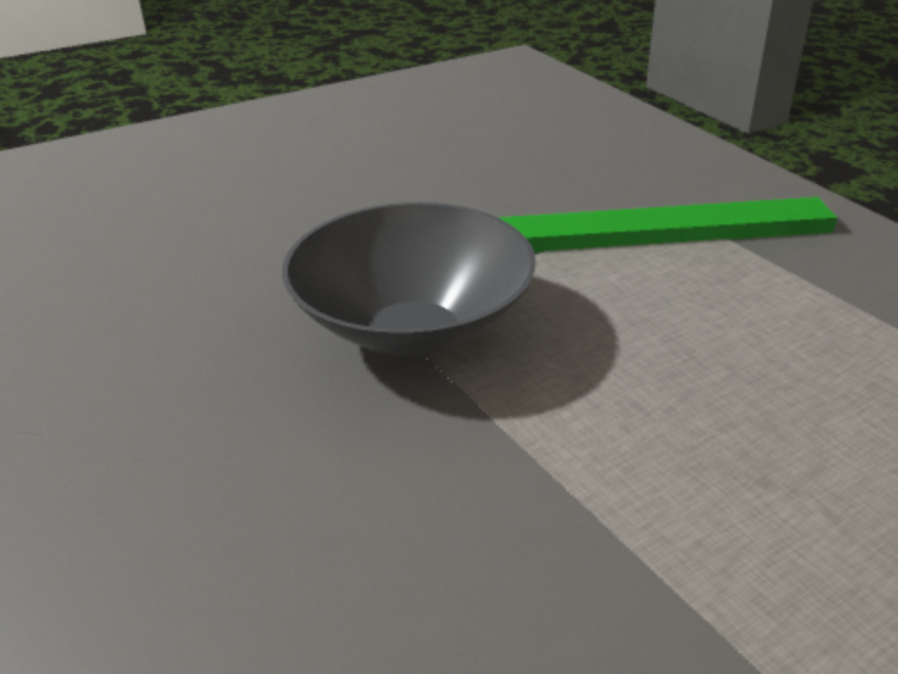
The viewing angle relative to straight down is 55°.
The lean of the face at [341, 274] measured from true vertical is 44°.
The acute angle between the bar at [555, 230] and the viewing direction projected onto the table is 86°.
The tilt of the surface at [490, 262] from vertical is 42°.
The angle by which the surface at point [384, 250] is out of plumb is 43°.
